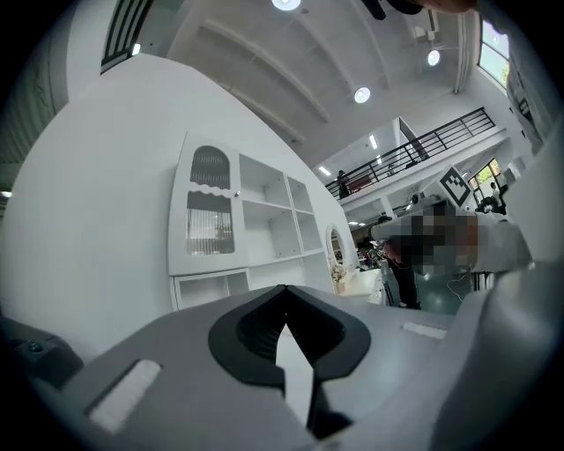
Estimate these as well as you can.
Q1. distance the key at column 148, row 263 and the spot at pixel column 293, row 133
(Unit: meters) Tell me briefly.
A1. This photo doesn't show any key.

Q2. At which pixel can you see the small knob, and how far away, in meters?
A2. column 236, row 194, 0.57 meters

